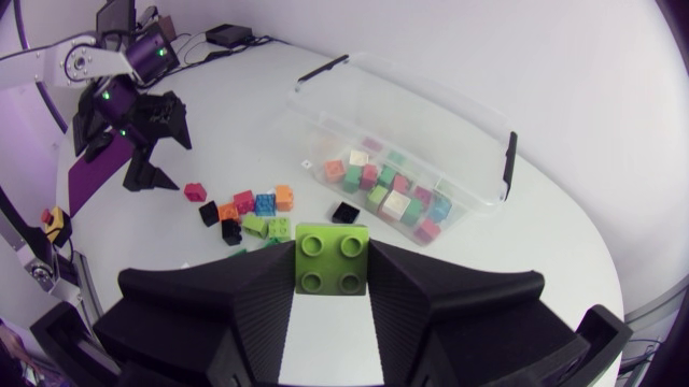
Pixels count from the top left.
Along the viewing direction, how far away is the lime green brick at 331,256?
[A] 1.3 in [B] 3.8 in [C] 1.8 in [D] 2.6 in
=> [B]
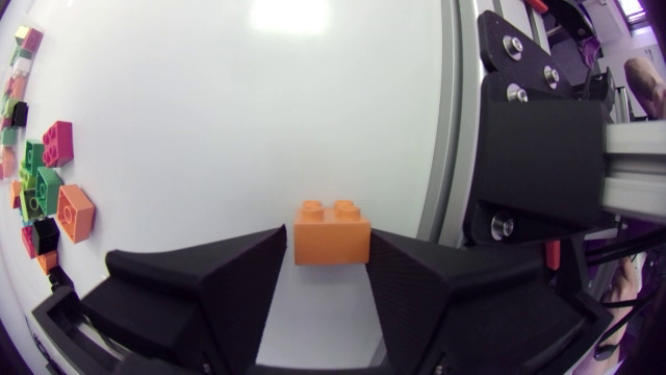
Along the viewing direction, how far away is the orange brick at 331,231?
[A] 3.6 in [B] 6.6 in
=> [A]
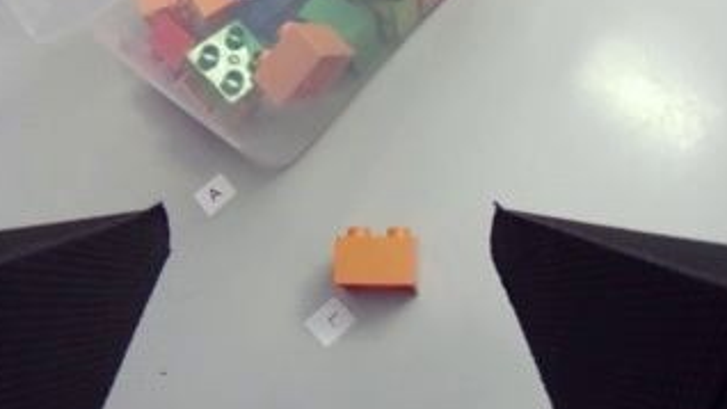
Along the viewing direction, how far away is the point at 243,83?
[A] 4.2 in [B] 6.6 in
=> [B]
